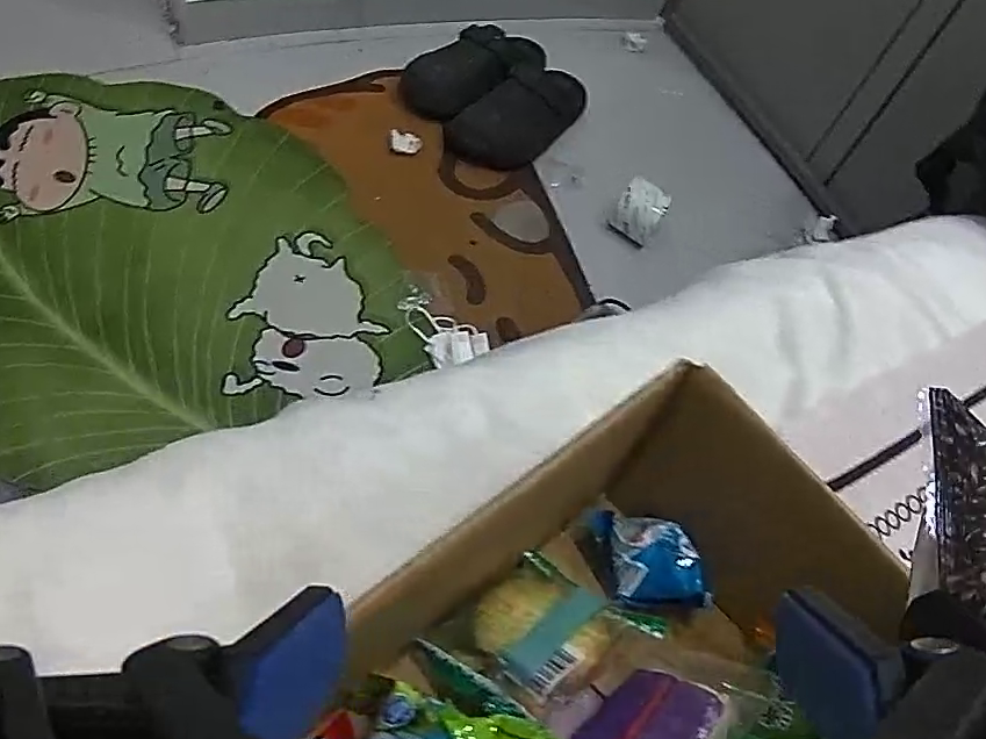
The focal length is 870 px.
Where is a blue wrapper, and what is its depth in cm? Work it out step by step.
Position in the image: (659, 566)
Edges: (649, 518), (649, 607)
Size in the image = 607 − 518 = 89 px
True size ≈ 3.5 cm
Depth = focal length × true size ÷ size in the image = 870 × 3.5 ÷ 89 = 34.2 cm
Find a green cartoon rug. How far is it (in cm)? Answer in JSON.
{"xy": [174, 262], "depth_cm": 86.9}
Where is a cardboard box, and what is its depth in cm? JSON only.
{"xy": [684, 451], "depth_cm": 32.1}
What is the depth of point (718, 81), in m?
1.463
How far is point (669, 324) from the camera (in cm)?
42.6
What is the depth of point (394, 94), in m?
1.136
